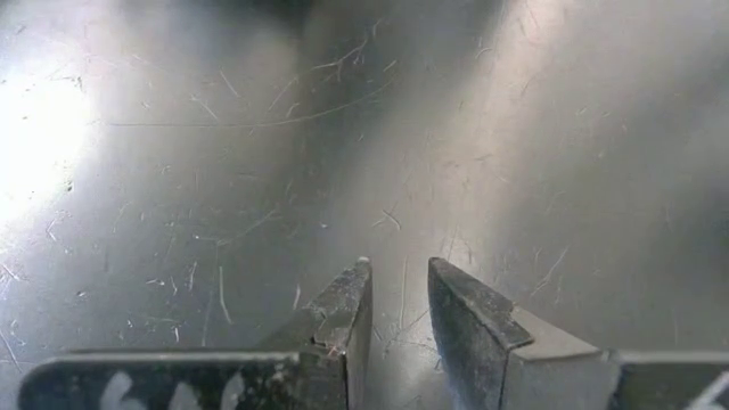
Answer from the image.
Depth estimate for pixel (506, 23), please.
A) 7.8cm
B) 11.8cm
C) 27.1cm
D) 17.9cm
C) 27.1cm
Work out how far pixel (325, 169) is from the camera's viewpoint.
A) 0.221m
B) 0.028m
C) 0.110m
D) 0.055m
A) 0.221m
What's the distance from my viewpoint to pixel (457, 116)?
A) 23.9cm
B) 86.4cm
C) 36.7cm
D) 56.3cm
A) 23.9cm
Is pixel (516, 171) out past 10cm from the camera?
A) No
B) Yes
B) Yes
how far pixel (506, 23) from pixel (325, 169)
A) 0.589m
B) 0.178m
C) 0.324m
B) 0.178m
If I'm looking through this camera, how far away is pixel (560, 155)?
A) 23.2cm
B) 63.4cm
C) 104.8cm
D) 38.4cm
A) 23.2cm
